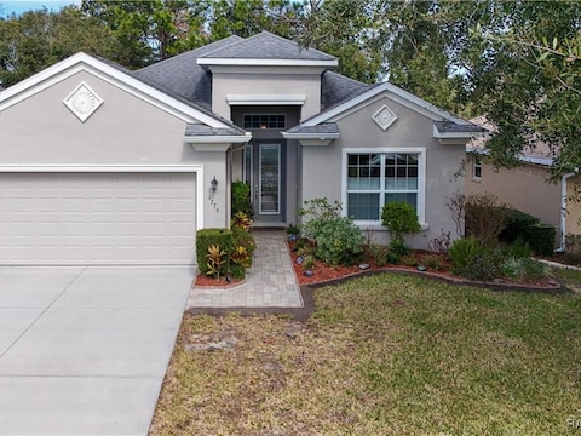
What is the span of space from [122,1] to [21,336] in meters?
27.3

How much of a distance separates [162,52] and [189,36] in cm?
352

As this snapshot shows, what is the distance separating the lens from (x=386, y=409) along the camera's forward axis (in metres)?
6.89

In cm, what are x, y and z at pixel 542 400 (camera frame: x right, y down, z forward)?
(291, 211, 725)

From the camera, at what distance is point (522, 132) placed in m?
10.0

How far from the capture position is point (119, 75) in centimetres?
1265

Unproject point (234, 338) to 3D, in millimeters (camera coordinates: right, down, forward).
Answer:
(-841, 1797, 9076)

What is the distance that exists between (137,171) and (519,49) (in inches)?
325

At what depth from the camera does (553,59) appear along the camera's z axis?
24.0 ft

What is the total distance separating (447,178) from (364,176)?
204cm

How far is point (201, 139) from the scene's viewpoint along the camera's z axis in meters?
12.8

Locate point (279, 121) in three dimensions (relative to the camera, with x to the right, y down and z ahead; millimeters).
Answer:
(-360, -2960, 18792)

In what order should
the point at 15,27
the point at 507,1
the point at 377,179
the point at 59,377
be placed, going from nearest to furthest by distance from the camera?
1. the point at 59,377
2. the point at 507,1
3. the point at 377,179
4. the point at 15,27

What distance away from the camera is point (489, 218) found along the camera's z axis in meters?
15.2

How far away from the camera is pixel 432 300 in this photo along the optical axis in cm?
1137

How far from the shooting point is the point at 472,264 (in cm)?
1298

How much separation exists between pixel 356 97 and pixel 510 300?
630 centimetres

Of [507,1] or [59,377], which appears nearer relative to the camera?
[59,377]

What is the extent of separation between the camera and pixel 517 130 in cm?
992

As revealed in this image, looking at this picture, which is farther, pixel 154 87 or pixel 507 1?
pixel 154 87

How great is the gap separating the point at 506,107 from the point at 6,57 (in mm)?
29836

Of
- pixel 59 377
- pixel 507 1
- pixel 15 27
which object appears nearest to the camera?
pixel 59 377

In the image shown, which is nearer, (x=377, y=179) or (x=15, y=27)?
(x=377, y=179)
